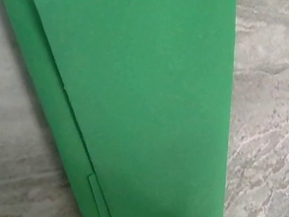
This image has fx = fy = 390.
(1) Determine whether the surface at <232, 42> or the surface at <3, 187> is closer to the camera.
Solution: the surface at <3, 187>
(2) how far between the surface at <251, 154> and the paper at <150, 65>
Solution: around 0.042 metres
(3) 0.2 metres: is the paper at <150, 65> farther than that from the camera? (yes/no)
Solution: no
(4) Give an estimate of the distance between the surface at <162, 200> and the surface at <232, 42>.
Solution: around 0.040 metres
